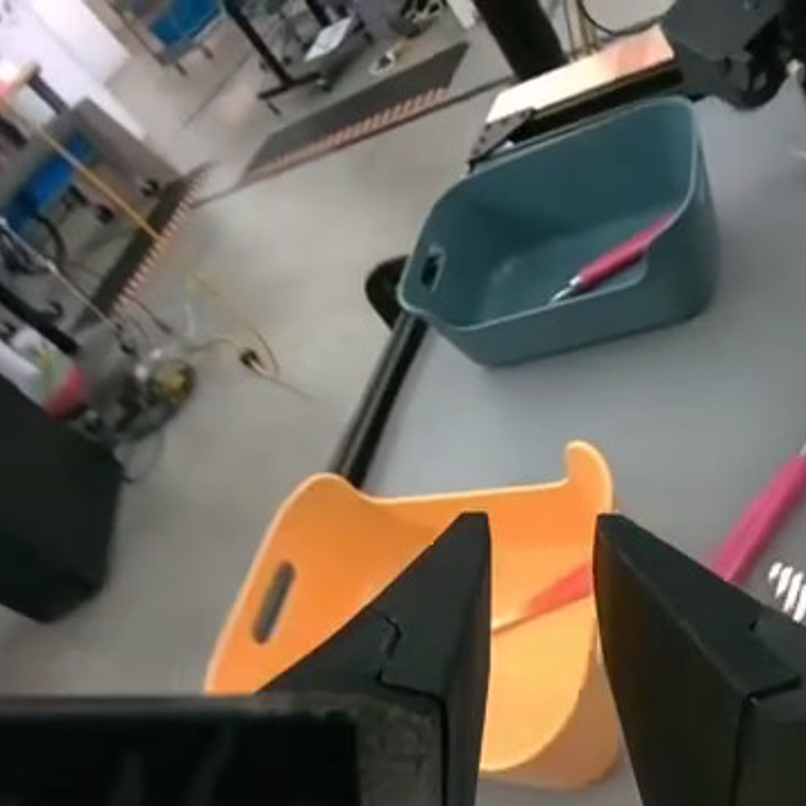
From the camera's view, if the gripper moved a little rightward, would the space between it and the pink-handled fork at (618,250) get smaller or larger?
Smaller.

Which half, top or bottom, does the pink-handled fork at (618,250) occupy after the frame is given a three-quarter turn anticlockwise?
Bottom.

